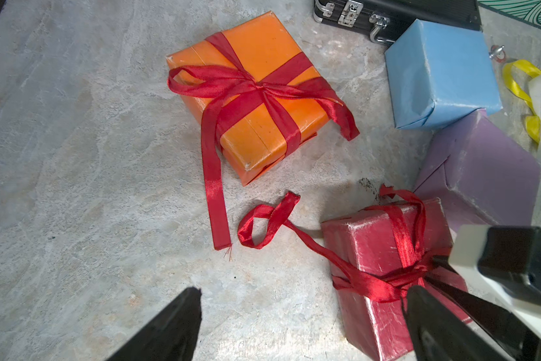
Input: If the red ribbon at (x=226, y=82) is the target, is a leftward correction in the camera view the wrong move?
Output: no
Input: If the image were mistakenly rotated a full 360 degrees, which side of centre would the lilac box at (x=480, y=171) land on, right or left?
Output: right
